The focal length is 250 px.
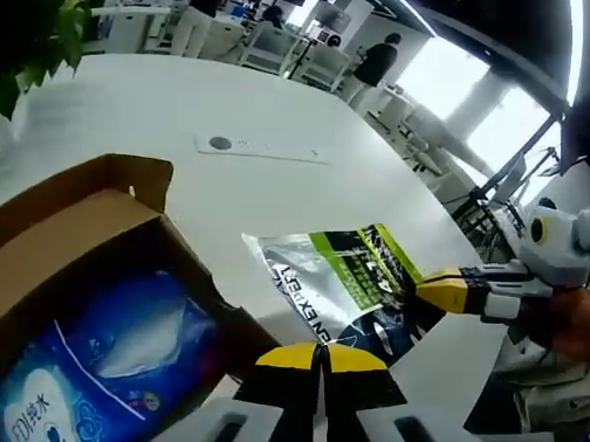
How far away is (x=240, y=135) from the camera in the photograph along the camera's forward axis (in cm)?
45.7

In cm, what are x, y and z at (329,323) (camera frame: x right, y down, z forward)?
(2.1, 6.4, 14.4)

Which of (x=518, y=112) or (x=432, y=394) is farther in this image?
(x=518, y=112)

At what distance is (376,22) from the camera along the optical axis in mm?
3829

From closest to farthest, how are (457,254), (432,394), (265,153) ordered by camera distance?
(432,394)
(265,153)
(457,254)

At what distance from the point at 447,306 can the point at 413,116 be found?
4.121m

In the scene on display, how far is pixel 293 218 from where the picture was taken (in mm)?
363

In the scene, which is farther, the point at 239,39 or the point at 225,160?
the point at 239,39

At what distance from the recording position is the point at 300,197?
15.88 inches

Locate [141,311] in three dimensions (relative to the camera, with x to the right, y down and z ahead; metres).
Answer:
(-0.110, 0.062, 0.141)

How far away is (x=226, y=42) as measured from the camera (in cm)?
207.7

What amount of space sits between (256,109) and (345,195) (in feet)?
1.056

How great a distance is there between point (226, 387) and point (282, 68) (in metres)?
2.720

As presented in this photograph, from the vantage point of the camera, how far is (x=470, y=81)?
2.834 metres

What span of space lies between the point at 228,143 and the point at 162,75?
0.362 metres

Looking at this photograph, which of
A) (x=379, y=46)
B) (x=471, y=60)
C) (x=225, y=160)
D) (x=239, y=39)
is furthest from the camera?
(x=471, y=60)

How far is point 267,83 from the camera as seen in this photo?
30.08 inches

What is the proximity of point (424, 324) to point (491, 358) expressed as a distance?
0.386 m

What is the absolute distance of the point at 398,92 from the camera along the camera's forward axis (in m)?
3.671

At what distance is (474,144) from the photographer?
300.6 cm

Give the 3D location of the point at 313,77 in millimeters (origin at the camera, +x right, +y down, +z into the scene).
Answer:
(183, -1800, 2717)

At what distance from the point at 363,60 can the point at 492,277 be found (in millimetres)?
3237

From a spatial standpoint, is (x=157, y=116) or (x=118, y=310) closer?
(x=118, y=310)
